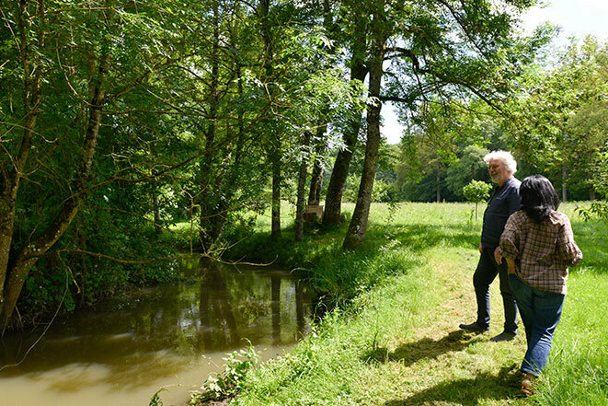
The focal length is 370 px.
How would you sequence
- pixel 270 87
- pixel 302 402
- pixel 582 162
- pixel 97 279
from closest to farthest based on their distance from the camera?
pixel 302 402, pixel 270 87, pixel 97 279, pixel 582 162

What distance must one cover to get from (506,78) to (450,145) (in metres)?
4.13

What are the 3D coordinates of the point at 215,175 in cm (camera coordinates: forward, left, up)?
(780, 186, 59)

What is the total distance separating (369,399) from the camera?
3582mm

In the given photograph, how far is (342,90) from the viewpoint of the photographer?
5.74 m

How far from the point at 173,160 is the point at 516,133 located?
8970mm

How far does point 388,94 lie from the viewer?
38.2 feet

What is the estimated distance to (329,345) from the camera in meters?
5.00

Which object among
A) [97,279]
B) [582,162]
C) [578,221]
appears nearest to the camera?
[97,279]

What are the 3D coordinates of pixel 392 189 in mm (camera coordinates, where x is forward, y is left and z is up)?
(10949, -2681, 419)

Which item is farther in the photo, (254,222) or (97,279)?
(254,222)

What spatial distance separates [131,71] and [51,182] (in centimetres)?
267

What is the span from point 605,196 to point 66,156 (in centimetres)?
1007

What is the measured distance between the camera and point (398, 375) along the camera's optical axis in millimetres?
3901

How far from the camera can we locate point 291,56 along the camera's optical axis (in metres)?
7.24

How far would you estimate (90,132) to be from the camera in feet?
19.7

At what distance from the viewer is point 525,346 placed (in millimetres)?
4001

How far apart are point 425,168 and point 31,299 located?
1990 inches

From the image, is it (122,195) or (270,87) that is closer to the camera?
(270,87)

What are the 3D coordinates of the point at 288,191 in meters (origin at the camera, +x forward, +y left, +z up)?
(11.70, 0.49, 0.39)

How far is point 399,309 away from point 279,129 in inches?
143

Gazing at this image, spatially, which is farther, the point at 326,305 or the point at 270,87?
the point at 326,305

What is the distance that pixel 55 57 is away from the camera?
236 inches
